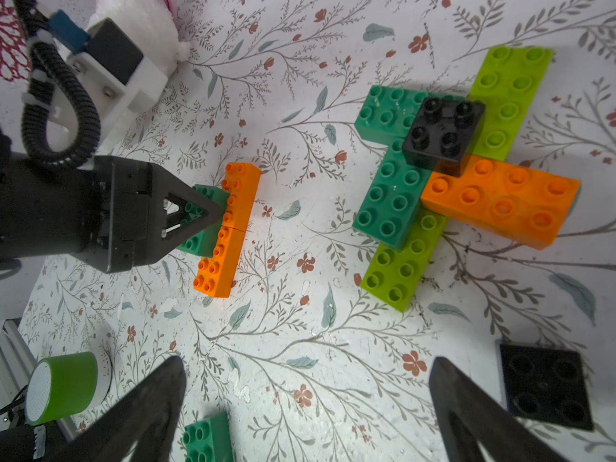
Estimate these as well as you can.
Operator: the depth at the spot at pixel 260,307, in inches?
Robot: around 9.5 in
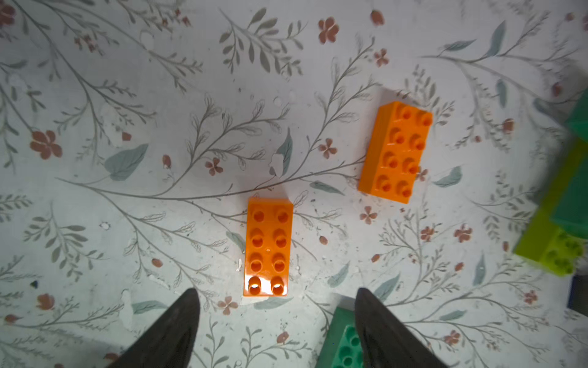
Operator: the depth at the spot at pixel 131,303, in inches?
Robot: around 6.1 in
